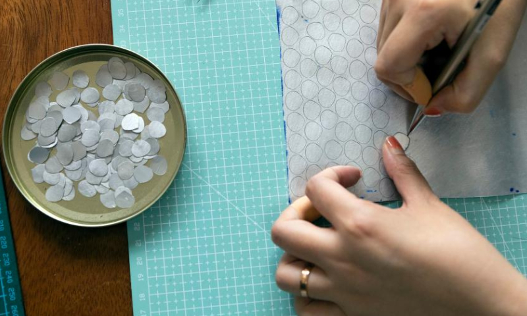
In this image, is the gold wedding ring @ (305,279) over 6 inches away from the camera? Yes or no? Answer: yes
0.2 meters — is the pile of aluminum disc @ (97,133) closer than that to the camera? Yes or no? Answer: no
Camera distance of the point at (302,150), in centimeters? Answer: About 39.8 centimeters.
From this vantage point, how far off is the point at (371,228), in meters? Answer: The camera is 0.335 meters from the point at (371,228).
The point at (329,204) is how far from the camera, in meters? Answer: Looks like 0.353 meters.
